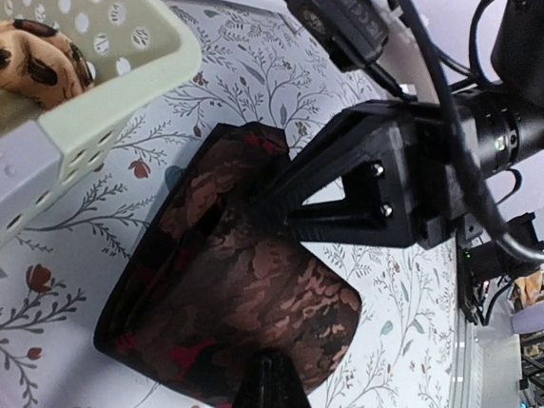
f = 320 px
From the viewpoint, point <485, 43> is farther than point <138, 189> by approximately 11.0 inches.
Given point <204, 310> and point <99, 222>, the farther one from the lens is point <99, 222>.
